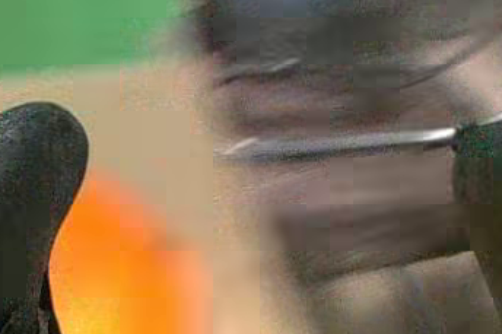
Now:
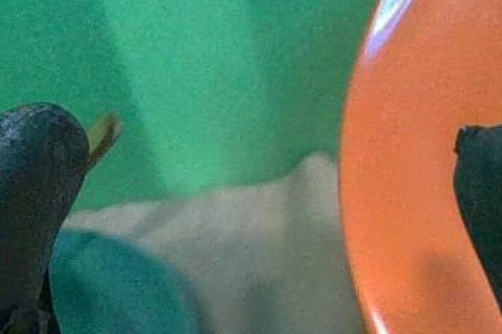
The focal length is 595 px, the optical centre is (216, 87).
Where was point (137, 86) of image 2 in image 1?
out of view
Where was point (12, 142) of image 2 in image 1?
on the gripper
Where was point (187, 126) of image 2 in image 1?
out of view
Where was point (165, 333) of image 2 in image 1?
out of view
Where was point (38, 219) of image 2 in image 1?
on the gripper
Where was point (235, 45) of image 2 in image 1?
out of view
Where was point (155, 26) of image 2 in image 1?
out of view
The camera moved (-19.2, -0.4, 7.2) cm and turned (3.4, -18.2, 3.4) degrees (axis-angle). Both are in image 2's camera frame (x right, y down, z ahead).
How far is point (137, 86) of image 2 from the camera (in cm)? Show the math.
Same point in image 1: out of view, so can't triangulate
Depth ≈ 36.7 cm
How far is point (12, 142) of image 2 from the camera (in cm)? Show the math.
Same point in image 1: it moves with the camera, so can't triangulate
Depth ≈ 8.2 cm
